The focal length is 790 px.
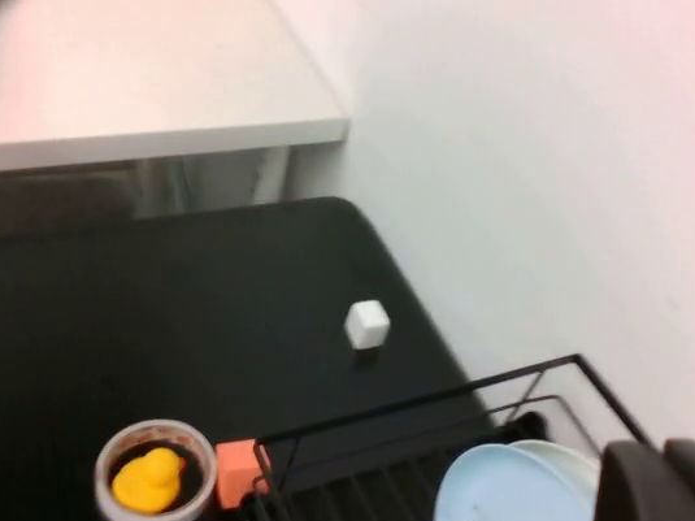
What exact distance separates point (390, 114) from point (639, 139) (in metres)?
0.366

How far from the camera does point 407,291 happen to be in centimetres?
85.6

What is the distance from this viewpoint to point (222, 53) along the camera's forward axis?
1.066m

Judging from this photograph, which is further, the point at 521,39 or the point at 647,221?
the point at 521,39

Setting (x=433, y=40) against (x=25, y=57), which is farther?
(x=25, y=57)

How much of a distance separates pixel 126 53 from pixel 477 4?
48.3 centimetres

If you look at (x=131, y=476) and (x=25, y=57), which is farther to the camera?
(x=25, y=57)

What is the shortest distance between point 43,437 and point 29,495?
0.053m

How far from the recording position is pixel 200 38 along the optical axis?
1081 millimetres

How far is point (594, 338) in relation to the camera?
0.676 meters

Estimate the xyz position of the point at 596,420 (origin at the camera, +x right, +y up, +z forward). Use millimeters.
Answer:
(219, -141, 693)

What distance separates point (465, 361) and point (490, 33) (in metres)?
0.336

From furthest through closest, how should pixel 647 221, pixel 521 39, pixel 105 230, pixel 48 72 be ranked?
pixel 48 72 > pixel 105 230 > pixel 521 39 > pixel 647 221

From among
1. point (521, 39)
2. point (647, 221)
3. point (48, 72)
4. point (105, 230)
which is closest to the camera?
point (647, 221)

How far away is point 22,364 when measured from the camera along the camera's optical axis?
2.237 ft

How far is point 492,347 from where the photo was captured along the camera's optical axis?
2.648 feet

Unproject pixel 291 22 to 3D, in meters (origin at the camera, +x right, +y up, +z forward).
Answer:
(-0.078, 0.333, 1.122)

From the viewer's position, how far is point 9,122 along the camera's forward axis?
86.8 cm

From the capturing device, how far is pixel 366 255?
0.878 metres

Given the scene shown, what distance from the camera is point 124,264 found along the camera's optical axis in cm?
78.8

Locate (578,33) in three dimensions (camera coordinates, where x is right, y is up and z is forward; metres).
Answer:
(0.184, 0.181, 0.640)

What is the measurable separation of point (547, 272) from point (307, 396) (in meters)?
0.248

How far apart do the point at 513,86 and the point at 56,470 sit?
50.8 cm
